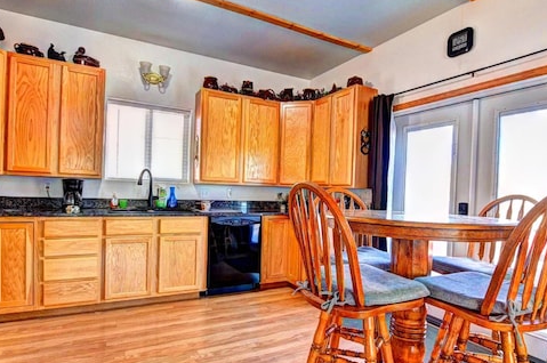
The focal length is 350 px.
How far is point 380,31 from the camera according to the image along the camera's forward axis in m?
3.37

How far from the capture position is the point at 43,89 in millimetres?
3166

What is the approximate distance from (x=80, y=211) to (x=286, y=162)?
221cm

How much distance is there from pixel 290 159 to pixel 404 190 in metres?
1.42

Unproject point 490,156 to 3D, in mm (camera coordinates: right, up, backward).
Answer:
(1661, 186, -2619)

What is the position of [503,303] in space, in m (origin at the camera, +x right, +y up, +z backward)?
(0.83, -0.44, -1.21)

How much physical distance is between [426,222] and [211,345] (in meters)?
1.78

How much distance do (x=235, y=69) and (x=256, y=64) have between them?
26 cm

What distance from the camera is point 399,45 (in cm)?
344

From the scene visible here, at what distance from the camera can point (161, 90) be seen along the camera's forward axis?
3.99 m

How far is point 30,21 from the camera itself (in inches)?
135

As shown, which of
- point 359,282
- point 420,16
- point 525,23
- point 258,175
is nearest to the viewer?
point 359,282

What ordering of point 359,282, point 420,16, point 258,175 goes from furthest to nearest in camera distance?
point 258,175
point 420,16
point 359,282

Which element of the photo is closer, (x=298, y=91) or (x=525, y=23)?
(x=525, y=23)

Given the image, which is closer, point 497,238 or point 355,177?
point 497,238

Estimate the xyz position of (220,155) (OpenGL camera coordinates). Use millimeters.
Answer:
(-579, 281, -3933)

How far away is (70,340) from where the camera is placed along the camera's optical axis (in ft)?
8.17

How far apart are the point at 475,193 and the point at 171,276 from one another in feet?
9.14

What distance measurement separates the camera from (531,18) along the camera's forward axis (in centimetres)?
237

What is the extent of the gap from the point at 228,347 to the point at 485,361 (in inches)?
63.5

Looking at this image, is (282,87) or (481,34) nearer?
(481,34)

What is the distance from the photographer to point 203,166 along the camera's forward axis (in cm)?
386

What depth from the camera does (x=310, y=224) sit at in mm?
1366
